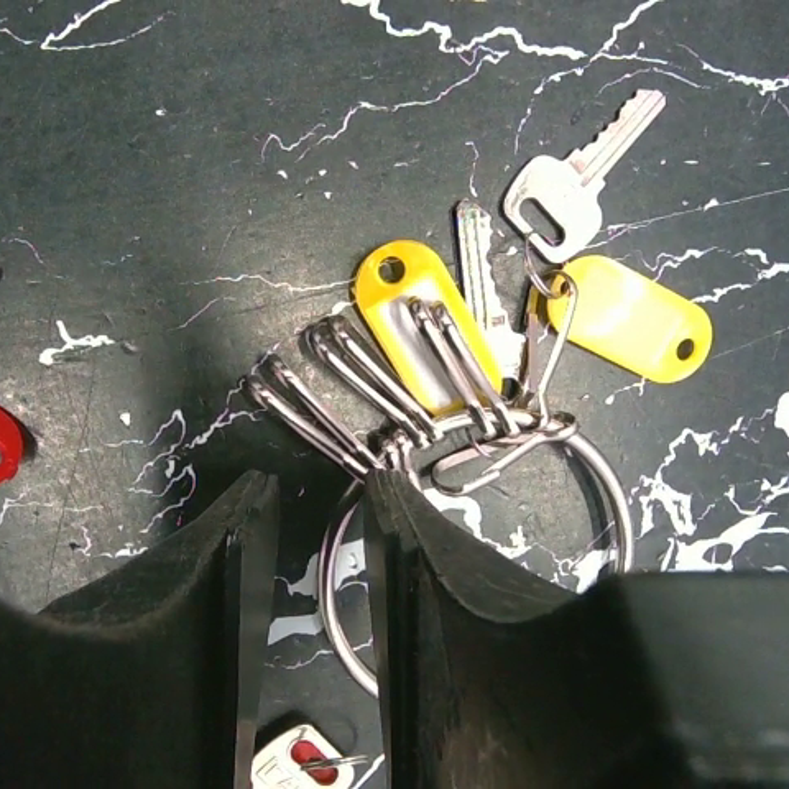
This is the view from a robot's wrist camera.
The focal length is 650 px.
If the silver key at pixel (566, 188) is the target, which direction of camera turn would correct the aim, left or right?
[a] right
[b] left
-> a
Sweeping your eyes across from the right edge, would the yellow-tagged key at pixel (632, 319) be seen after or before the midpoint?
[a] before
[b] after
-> a
